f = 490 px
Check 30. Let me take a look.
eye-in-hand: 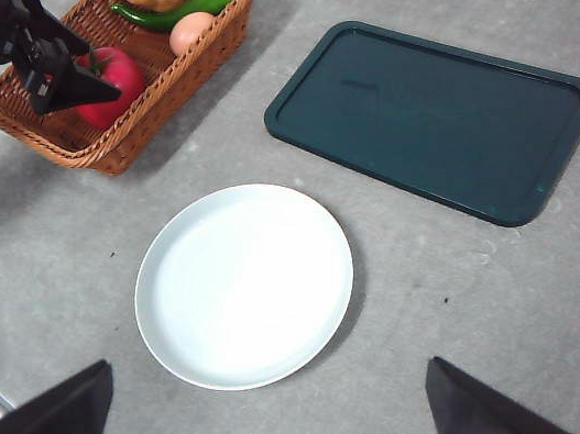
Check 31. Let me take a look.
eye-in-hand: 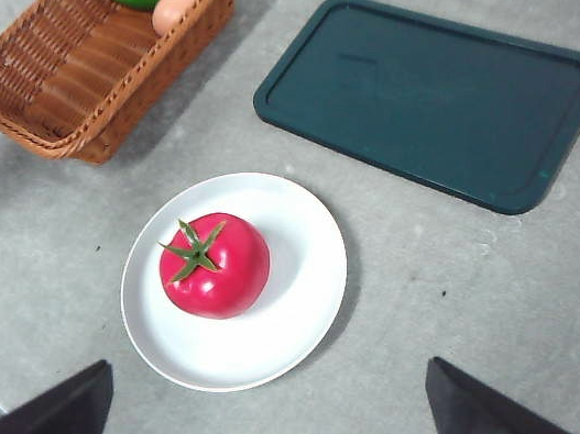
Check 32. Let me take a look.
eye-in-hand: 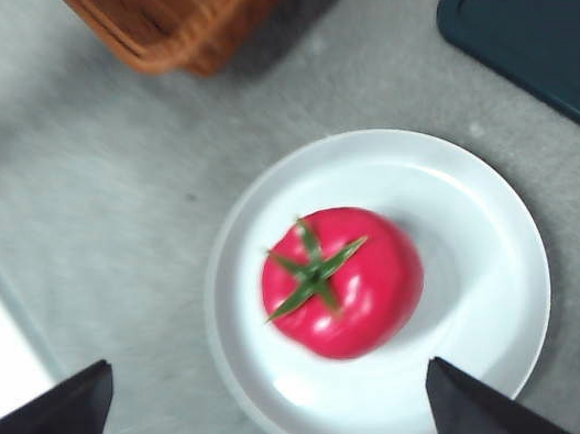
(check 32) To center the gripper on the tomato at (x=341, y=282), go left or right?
right

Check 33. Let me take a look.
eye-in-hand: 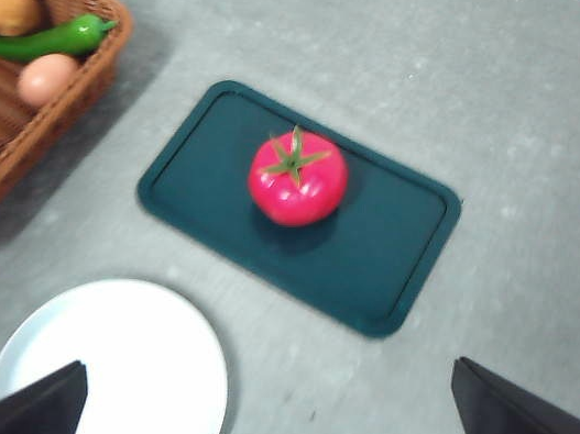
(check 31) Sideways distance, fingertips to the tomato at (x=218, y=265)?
left by 36 mm

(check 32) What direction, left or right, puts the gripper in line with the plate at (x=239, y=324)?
left

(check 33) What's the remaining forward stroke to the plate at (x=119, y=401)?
224 mm

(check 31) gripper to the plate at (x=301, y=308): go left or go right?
right

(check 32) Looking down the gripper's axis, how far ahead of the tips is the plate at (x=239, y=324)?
164 mm

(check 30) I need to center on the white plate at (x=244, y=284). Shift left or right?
left

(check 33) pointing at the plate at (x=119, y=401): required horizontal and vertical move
left by 120 mm, then down by 180 mm

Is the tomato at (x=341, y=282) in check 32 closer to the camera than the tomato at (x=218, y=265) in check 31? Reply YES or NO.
YES

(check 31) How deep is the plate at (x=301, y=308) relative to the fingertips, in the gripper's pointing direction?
235 mm

